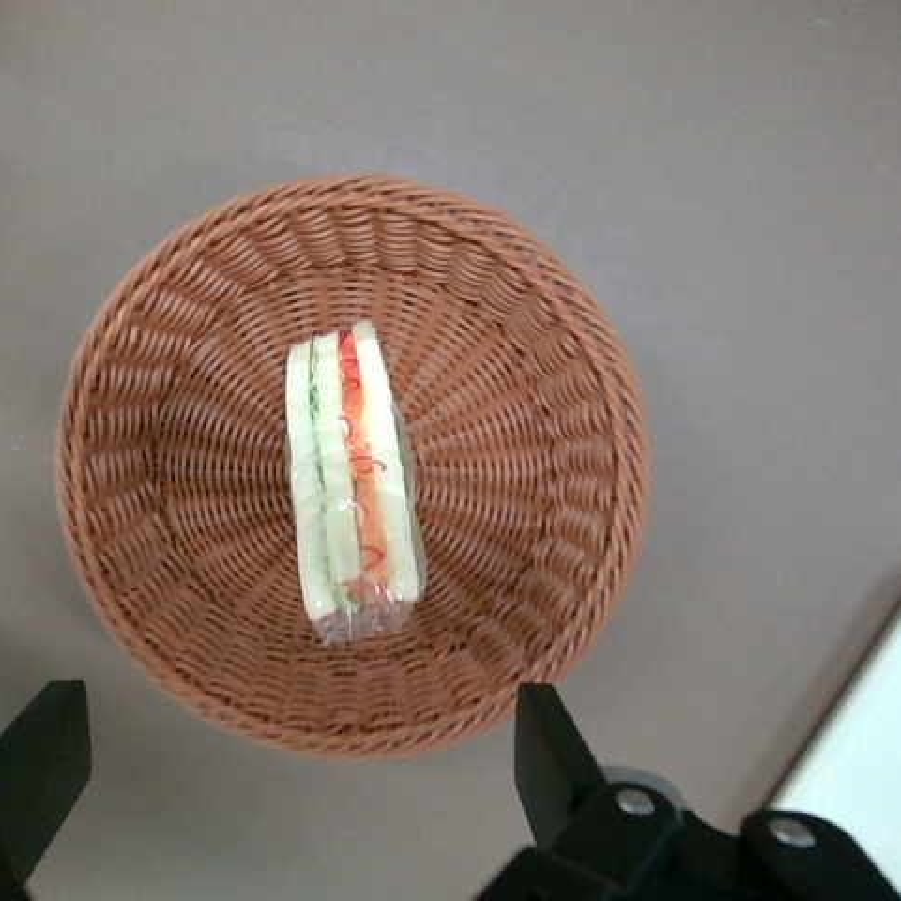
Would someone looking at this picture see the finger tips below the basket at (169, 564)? yes
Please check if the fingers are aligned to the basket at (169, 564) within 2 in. no
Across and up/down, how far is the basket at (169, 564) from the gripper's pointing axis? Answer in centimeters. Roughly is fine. left: 9 cm, down: 5 cm
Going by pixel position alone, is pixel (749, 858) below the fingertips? yes
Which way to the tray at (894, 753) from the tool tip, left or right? right
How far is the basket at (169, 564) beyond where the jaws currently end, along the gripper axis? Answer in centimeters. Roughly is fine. 24 cm
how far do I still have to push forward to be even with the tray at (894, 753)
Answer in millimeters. 236 mm
